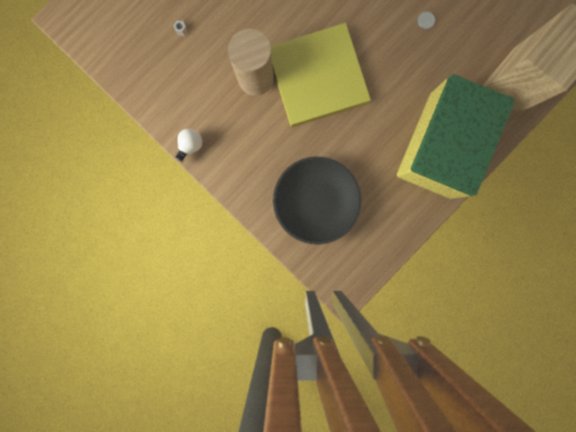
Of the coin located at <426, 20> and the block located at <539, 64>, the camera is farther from the coin.
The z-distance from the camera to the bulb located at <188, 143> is 24.3 centimetres.
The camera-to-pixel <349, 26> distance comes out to 26.8 centimetres.
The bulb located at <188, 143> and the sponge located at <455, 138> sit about 29.1 centimetres from each other.
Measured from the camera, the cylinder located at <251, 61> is 22.3 centimetres away.
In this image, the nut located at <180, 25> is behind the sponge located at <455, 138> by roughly 3.9 centimetres.
